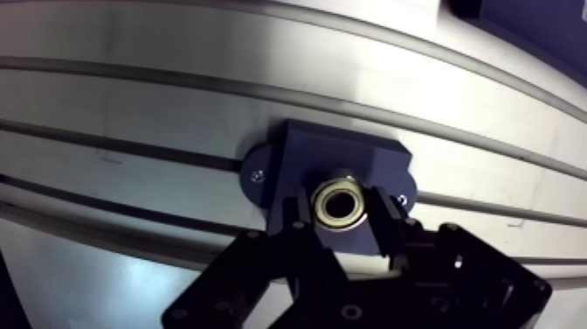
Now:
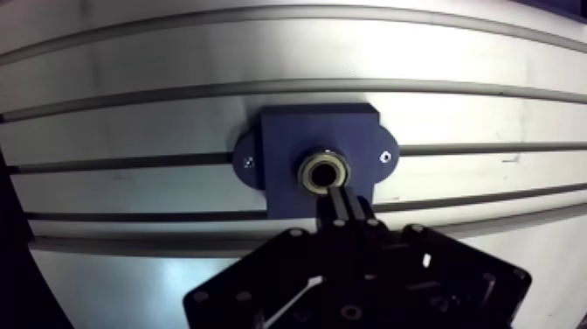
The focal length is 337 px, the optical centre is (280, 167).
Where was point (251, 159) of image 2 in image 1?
[261, 173]
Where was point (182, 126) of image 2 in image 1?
[191, 119]
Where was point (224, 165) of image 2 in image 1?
[229, 173]
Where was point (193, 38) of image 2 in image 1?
[229, 25]
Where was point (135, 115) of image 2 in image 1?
[142, 94]
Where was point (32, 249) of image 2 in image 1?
out of view
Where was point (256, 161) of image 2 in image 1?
[267, 176]
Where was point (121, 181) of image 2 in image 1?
[108, 164]
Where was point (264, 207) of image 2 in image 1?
[259, 227]
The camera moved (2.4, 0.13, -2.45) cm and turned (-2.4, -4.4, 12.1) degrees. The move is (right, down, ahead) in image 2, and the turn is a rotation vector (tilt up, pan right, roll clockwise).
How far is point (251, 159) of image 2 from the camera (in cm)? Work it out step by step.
Match in image 1: (261, 173)
Lens distortion: small
With the camera's turn undone = (261, 173) rotated by (2.4, 4.4, -12.1) degrees = (287, 160)
Parallax in x = 287 - 251 = 36 px
Pixels from centre = 287 - 280 = 7 px
Depth = (focal length * move right - pixels from centre * move ahead) / parallax = (337 * 2.4 - 7 * (-2.45)) / 36 = (808.8 - (-17.15)) / 36 = 825.95 / 36 = 22.9 cm
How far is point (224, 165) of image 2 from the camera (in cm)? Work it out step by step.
Match in image 1: (229, 173)
Lens distortion: small
With the camera's turn undone = (229, 173) rotated by (2.4, 4.4, -12.1) degrees = (256, 167)
Parallax in x = 256 - 224 = 32 px
Pixels from centre = 256 - 280 = -24 px
Depth = (focal length * move right - pixels from centre * move ahead) / parallax = (337 * 2.4 - (-24) * (-2.45)) / 32 = (808.8 - 58.8) / 32 = 750 / 32 = 23.4 cm
